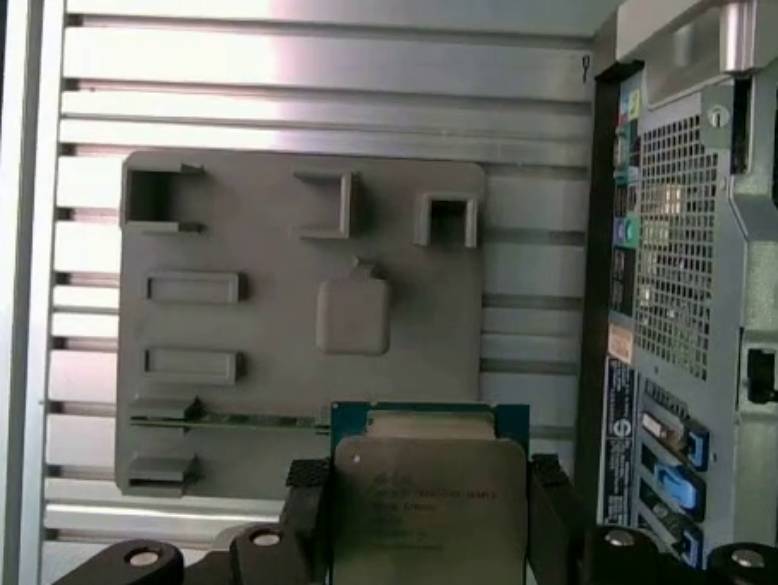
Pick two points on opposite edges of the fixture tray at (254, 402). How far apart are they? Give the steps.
Physical size ≈ 21.9 cm
Edge pixels: (119, 321), (480, 332)
Size in pixels = √((480 - 119)² + (332 - 321)²) = 361 px
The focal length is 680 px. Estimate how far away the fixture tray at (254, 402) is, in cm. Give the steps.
Depth = focal length × physical size / size in pixels = 680 × 21.9 / 361 = 41.3 cm
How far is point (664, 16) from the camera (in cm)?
29.5
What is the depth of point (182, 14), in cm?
41.8
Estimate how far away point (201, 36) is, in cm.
41.8
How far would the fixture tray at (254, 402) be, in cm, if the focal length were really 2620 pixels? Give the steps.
Depth = focal length × physical size / size in pixels = 2620 × 21.9 / 361 = 158.9 cm
